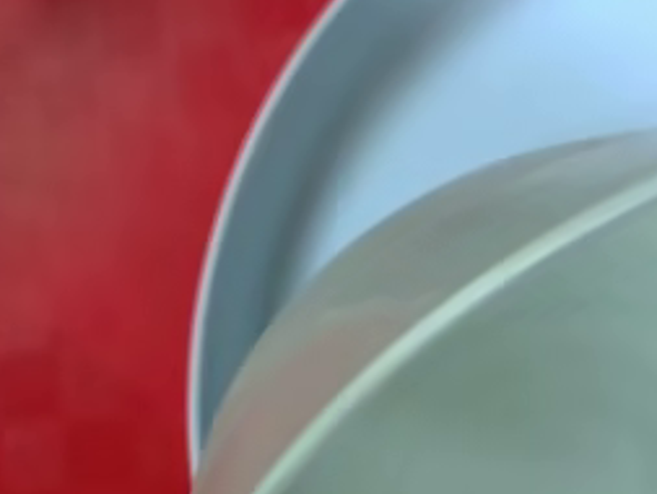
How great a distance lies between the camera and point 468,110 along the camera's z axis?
0.459 feet

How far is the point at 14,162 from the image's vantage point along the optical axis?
0.144m

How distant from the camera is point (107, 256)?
0.144 meters

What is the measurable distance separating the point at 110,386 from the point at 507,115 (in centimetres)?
7.9

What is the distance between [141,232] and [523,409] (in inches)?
2.68

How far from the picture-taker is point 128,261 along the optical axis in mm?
144

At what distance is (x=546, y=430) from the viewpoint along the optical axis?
0.137 meters

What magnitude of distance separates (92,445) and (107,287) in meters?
0.028

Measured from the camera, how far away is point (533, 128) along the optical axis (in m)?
0.141

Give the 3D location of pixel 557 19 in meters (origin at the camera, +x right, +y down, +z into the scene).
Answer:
(0.034, -0.035, 0.140)

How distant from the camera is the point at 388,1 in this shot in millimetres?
131

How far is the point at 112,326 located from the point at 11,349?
19 mm

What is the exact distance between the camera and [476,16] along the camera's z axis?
138mm

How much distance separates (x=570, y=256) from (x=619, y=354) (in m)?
0.017

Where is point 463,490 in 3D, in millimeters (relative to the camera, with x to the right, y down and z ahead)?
(20, 38, 135)

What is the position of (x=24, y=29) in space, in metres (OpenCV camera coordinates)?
(-0.054, -0.039, 0.146)

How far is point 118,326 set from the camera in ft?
0.468
